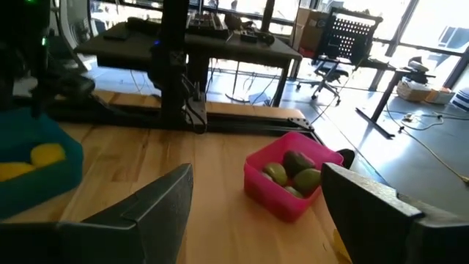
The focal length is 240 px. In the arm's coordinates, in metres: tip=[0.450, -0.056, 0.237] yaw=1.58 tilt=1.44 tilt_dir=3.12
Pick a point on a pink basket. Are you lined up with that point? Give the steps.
Pink basket: at (286, 205)
Going straight down, the gripper lands: below the image
Offset right in the image ≈ 0.103 m
Offset up in the image ≈ 0.191 m
Image right, in the arm's axes = (cos(yaw), sin(yaw)) = (cos(1.58), sin(1.58)) = (-0.009, 1.000)
Image up, in the arm's axes = (-sin(yaw), cos(yaw)) = (-1.000, -0.009)
Move = offset right × image right + offset up × image up = 0.103 × (-0.009, 1.000) + 0.191 × (-1.000, -0.009) = (-0.192, 0.101) m
Target = tip + move = (0.450, -0.056) + (-0.192, 0.101) = (0.258, 0.045) m
Length of the move = √((-0.192)² + 0.101²) = 0.217 m
Lined up (within 0.02 m)? 0.217 ≥ 0.02, so no
